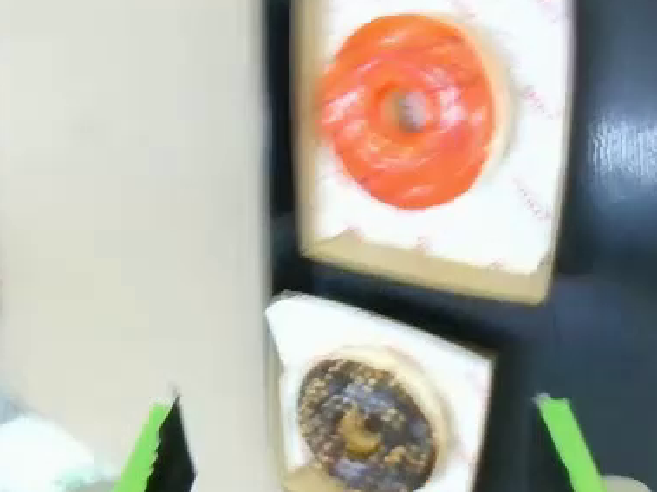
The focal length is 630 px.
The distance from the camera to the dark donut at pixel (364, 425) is 33.5 centimetres.
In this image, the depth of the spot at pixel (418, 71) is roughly 26.8 centimetres.
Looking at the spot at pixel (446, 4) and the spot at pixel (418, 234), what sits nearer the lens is the spot at pixel (446, 4).
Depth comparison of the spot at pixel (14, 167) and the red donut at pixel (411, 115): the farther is the spot at pixel (14, 167).
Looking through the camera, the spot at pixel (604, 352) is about 28.1 centimetres away.
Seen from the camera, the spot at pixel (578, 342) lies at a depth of 28.8 centimetres.
